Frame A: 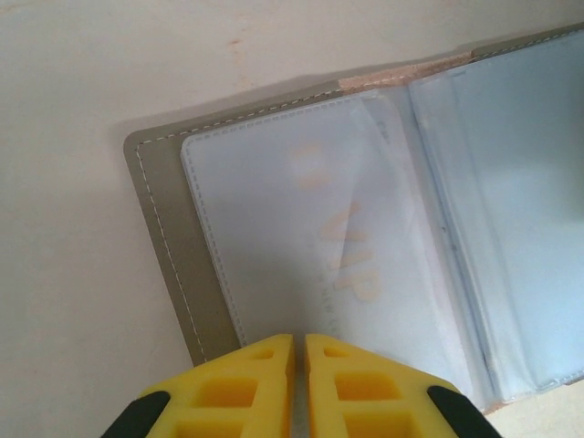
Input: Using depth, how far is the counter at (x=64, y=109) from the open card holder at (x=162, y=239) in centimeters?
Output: 4.4 cm
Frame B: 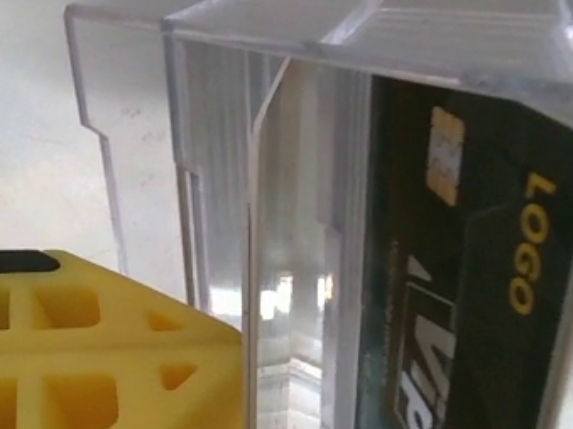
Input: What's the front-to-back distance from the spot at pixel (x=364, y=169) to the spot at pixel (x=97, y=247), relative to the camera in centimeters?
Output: 10.0 cm
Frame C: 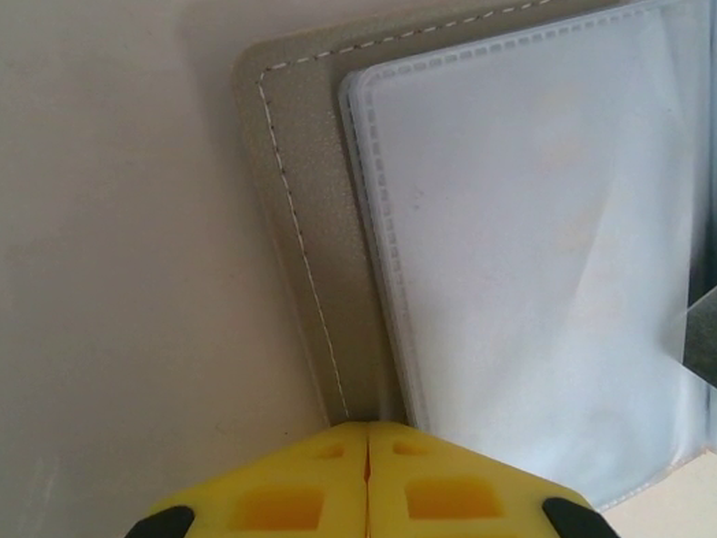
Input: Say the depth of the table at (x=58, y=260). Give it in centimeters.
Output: 7.2 cm
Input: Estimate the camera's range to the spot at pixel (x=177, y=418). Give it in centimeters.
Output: 8.4 cm
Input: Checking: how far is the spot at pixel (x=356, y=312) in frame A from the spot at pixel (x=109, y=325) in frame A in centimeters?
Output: 6.7 cm
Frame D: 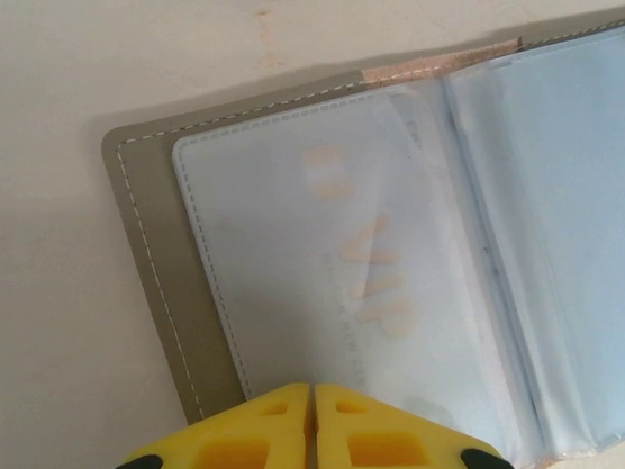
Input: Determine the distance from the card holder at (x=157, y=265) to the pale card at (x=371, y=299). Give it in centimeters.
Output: 4.8 cm
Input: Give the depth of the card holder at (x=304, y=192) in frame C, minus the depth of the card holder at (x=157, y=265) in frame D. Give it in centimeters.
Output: -2.2 cm
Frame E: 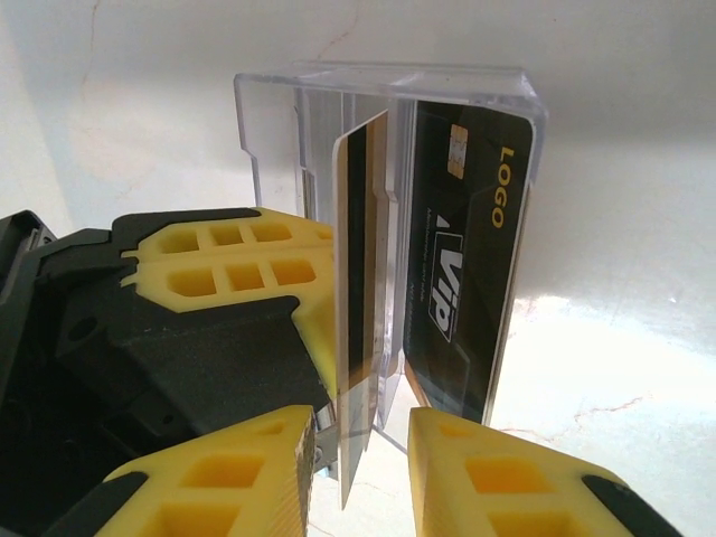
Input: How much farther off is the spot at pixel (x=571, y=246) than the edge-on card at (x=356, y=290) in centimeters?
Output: 3.3 cm
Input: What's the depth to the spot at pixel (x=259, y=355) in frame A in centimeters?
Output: 7.9 cm
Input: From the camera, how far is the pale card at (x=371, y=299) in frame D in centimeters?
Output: 10.1 cm
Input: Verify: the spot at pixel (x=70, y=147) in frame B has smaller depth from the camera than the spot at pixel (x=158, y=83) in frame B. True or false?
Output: false
